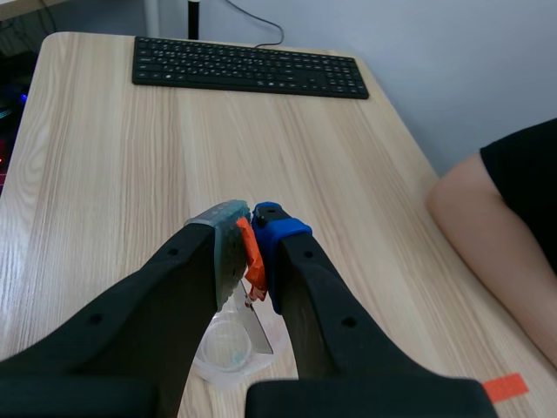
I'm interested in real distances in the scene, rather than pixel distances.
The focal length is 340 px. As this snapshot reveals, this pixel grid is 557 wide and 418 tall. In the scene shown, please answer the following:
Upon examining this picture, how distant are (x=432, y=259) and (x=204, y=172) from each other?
12.82 inches

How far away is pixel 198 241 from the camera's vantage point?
9.4cm

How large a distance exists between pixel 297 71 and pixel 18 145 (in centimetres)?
45.0

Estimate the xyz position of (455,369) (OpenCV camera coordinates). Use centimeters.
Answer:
(18.6, 17.6, 36.5)

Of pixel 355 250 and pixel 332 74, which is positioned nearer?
pixel 355 250

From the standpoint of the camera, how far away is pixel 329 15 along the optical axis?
2.366 ft

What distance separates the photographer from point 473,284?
0.437m

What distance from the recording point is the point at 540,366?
38.6 cm

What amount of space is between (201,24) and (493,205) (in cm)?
83.7

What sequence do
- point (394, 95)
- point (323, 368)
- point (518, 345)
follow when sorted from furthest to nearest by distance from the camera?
point (394, 95) → point (518, 345) → point (323, 368)

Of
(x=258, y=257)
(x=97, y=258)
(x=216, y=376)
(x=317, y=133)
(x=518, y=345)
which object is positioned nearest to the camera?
(x=258, y=257)

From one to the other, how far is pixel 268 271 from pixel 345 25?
74.3 centimetres

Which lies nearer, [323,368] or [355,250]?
[323,368]

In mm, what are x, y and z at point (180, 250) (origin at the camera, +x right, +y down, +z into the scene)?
(-27, 11, 90)

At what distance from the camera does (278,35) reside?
2.658 feet

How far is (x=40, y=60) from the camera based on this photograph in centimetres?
52.4

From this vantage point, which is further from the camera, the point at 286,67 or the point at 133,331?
the point at 286,67

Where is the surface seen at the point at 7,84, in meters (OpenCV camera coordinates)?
(-0.687, -0.307, 0.834)

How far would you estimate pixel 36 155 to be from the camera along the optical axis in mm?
420

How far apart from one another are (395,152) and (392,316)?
0.950 feet

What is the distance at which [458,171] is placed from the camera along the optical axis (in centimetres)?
45.4

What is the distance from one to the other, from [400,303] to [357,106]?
0.377 m

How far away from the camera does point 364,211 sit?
47.9 cm
